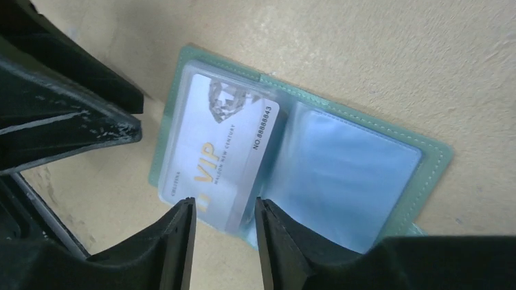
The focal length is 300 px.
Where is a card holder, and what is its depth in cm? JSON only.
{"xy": [349, 170], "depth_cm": 15.8}
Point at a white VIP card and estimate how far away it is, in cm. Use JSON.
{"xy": [229, 116], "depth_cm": 16.8}
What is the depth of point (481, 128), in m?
0.128
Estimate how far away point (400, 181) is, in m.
0.146
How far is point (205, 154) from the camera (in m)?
0.180
